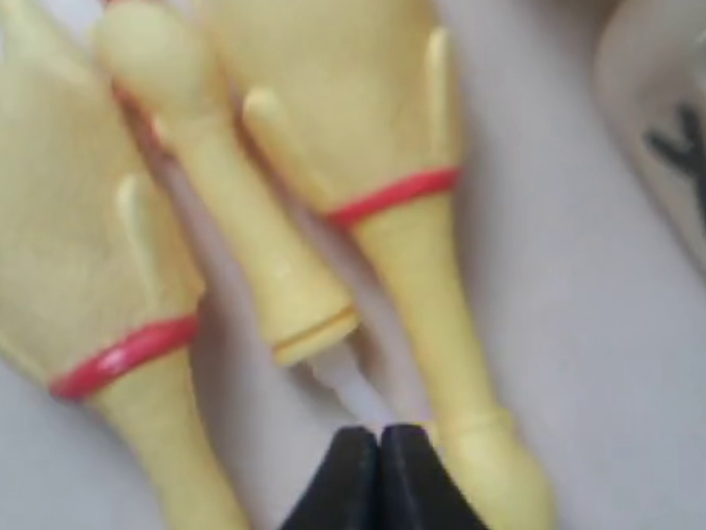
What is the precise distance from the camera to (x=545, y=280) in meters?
0.314

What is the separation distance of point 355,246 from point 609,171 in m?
0.108

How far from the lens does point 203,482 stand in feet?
0.878

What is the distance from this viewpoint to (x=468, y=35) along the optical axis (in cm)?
32.1

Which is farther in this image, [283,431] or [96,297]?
[283,431]

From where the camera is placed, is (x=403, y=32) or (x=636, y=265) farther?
(x=636, y=265)

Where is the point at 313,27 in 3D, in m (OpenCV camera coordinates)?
(-0.012, -0.076, 0.254)

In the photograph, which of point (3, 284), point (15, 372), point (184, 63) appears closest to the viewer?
point (3, 284)

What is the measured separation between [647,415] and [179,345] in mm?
184

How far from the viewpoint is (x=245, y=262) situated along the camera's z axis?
0.921 feet

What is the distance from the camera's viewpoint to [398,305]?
0.279m

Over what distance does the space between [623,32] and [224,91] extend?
0.148m

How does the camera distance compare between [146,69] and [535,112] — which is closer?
[146,69]

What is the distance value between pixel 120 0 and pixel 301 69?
0.233 ft

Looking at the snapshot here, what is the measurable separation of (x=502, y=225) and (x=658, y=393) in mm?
92

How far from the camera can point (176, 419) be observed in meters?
0.264

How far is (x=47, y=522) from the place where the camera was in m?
0.302

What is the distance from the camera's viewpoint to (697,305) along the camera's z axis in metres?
0.315

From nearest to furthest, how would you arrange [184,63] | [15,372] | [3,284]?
[3,284], [184,63], [15,372]

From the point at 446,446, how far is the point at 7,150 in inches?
6.65

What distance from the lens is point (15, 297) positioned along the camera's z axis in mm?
249

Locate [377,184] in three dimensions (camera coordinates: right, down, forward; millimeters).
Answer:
(8, -27, 263)

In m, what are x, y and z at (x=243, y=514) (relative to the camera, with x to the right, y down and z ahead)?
(-0.039, 0.088, 0.279)
